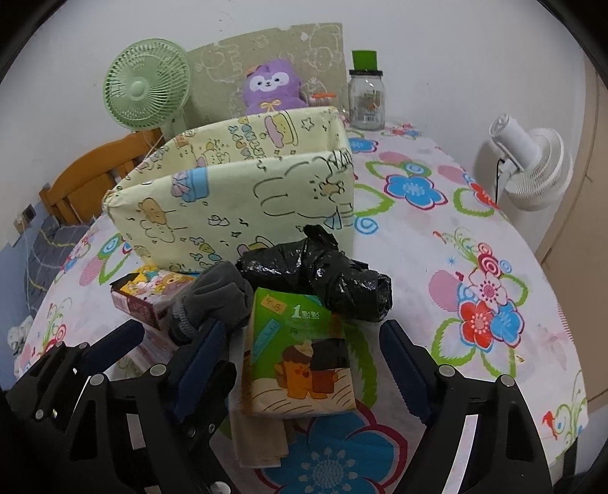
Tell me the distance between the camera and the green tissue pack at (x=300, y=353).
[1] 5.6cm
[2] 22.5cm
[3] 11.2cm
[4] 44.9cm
[3] 11.2cm
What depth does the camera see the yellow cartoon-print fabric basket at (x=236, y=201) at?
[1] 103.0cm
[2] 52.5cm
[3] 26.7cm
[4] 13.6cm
[4] 13.6cm
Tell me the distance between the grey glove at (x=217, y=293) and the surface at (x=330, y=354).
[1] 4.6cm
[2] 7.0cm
[2] 7.0cm
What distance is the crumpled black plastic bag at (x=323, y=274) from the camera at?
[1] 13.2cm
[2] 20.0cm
[1] 13.2cm
